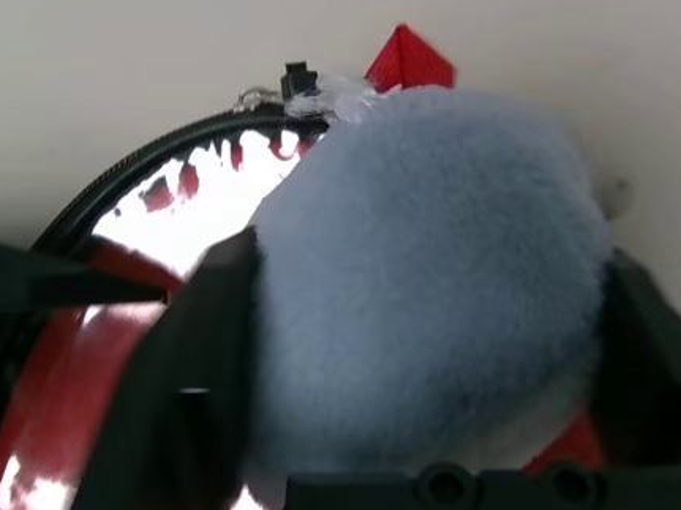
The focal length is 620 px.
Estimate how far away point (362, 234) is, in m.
0.105
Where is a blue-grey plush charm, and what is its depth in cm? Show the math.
Pixel: (436, 237)
Opposite edges: (257, 294), (599, 303)
Size in pixels = √((599 - 257)² + (303 - 294)²) = 342 px
Physical size ≈ 5.8 cm
Depth = focal length × physical size / size in pixels = 620 × 5.8 / 342 = 10.5 cm
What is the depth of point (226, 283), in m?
0.101
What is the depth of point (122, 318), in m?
0.163
